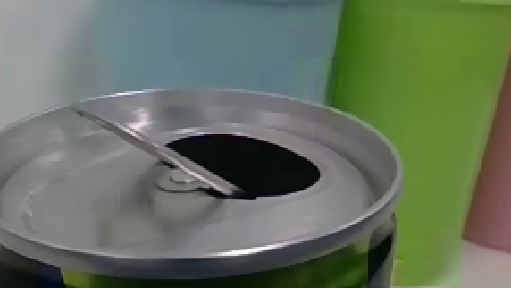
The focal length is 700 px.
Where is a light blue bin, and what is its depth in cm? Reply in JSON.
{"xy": [142, 22], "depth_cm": 40.6}
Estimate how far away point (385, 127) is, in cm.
50.5
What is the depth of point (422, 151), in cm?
50.9
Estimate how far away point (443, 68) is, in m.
0.485
